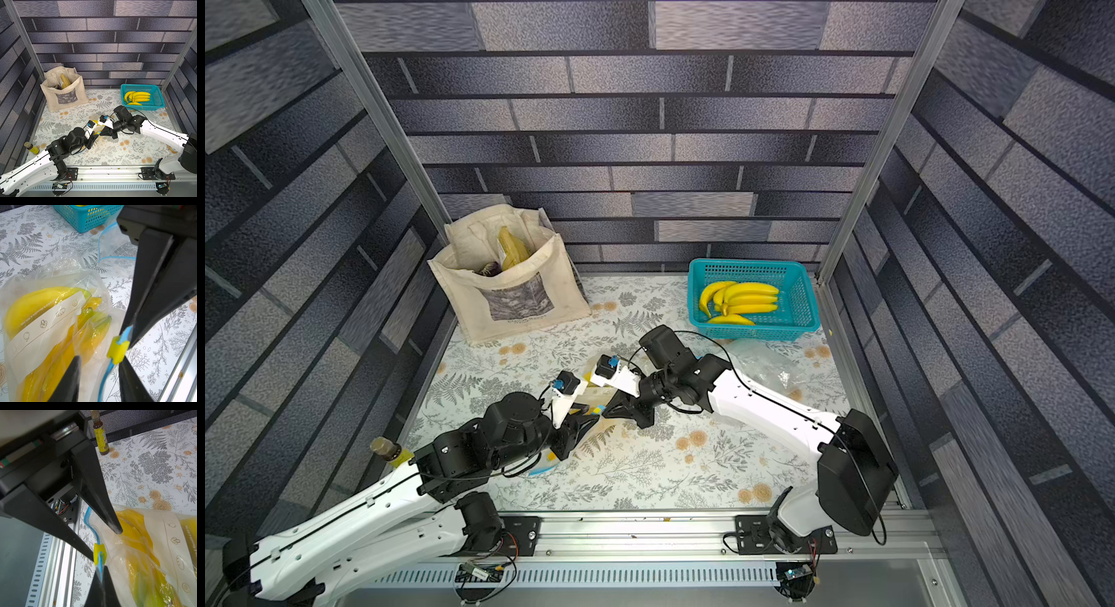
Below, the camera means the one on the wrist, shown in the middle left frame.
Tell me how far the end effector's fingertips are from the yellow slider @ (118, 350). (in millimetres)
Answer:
21 millimetres
